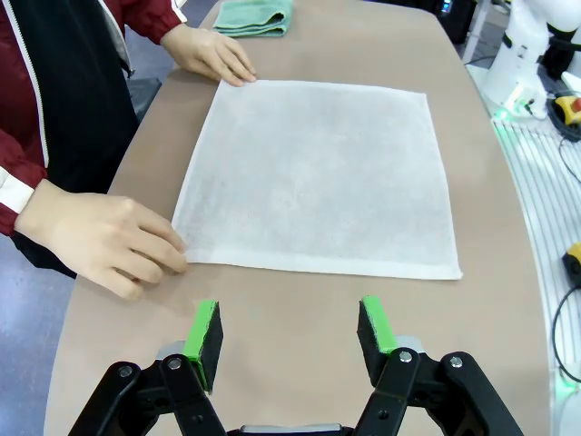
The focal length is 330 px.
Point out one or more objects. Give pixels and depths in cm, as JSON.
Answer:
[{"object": "cream towel", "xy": [319, 172], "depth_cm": 42.7}]

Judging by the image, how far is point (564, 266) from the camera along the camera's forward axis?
1.613 ft

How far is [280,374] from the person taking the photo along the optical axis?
303 mm

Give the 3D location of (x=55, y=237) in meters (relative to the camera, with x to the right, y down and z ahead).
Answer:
(-0.230, 0.013, 0.268)

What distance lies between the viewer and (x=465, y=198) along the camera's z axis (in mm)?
405

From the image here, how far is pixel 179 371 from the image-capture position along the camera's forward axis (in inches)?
3.68

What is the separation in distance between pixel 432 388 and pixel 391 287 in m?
0.27

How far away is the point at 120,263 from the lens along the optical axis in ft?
0.93

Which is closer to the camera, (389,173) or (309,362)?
(309,362)

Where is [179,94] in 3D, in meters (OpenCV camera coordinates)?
(-0.192, -0.226, 0.525)

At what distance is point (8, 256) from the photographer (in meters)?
1.34

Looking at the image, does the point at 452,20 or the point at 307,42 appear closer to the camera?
the point at 307,42

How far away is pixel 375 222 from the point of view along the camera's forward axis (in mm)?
389

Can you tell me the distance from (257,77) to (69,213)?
39.6 centimetres

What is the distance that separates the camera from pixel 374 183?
0.42 metres

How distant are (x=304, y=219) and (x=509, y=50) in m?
0.69

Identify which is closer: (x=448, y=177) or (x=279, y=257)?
(x=279, y=257)

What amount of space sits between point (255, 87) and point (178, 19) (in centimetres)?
19.8
